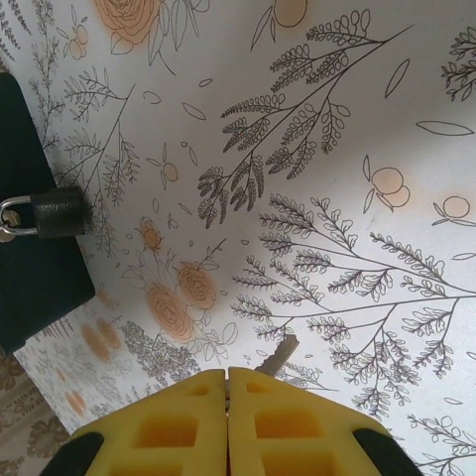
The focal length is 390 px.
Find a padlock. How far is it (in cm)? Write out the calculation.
Pixel: (57, 208)
Edge pixels: (37, 193), (42, 238)
Size in pixels = sqrt((42 - 37)^2 + (238 - 193)^2) = 45 px
Physical size ≈ 2.8 cm
Distance = focal length * physical size / size in pixels = 390 * 2.8 / 45 = 24.3 cm
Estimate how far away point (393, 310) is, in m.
0.139
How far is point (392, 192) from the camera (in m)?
0.120
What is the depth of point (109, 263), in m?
0.264
